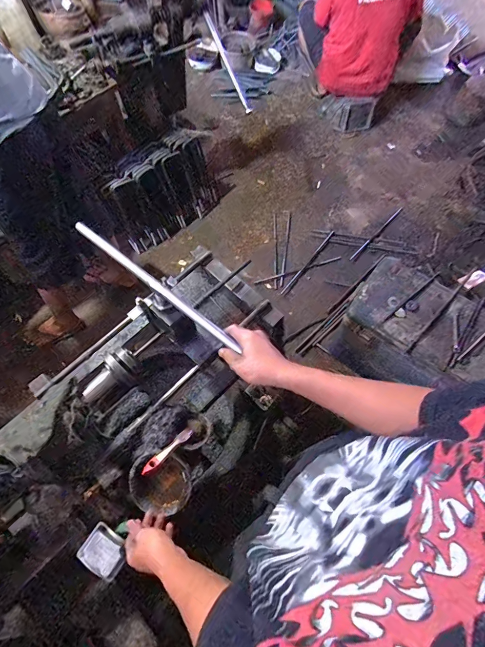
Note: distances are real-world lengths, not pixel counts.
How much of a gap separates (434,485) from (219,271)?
2.278 feet

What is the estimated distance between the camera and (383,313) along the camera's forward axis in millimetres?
1195

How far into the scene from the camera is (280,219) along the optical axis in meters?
1.90

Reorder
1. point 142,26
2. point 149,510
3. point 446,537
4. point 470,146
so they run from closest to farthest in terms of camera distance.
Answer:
1. point 446,537
2. point 149,510
3. point 142,26
4. point 470,146

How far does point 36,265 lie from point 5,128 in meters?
0.74

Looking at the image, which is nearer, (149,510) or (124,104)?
(149,510)

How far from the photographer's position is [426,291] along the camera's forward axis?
4.035 ft

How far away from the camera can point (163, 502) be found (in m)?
0.72

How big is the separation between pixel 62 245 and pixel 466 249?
6.194 ft

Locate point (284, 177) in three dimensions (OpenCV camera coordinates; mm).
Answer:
(241, -843, 2027)

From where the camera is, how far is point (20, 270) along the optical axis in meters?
1.47

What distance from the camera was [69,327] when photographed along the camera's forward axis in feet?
5.18

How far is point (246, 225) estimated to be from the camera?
73.42 inches

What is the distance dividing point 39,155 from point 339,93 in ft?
5.65

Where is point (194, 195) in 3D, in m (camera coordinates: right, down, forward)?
(-0.250, -0.670, 1.829)

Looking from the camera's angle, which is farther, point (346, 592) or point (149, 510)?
point (149, 510)

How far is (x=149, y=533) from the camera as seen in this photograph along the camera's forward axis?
0.58 m

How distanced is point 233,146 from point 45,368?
4.823ft

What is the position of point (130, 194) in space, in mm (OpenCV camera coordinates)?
(-529, -612, 1658)

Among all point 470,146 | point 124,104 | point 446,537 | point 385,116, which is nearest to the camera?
point 446,537

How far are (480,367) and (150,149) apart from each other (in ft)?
5.28

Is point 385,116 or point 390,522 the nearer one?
point 390,522

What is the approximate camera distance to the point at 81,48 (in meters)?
1.40
